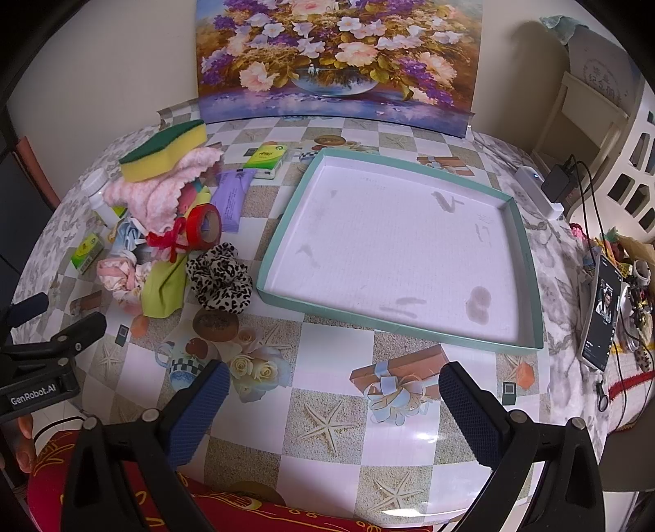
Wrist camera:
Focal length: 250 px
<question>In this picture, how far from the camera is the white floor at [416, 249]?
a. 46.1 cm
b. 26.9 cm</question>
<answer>b</answer>
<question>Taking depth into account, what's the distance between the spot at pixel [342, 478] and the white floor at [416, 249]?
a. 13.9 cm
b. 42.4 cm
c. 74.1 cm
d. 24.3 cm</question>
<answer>d</answer>
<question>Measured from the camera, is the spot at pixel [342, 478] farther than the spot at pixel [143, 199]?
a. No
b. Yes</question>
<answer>a</answer>
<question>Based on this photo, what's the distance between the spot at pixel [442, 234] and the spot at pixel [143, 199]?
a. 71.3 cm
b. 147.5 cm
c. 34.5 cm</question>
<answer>c</answer>
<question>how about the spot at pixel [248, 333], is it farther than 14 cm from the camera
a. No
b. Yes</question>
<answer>b</answer>
